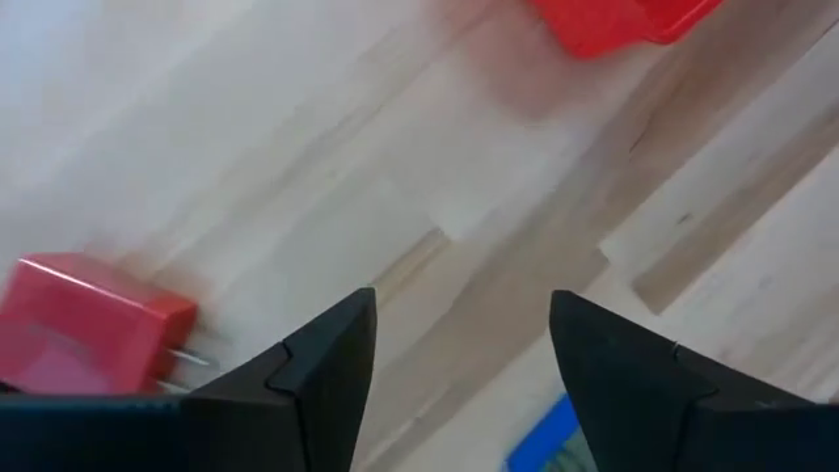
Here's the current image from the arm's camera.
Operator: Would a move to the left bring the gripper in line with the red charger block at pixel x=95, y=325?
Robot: yes
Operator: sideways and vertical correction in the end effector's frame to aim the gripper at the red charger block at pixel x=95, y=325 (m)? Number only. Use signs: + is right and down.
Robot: (-0.132, 0.028)
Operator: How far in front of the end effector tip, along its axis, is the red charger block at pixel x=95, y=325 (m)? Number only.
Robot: 0.039
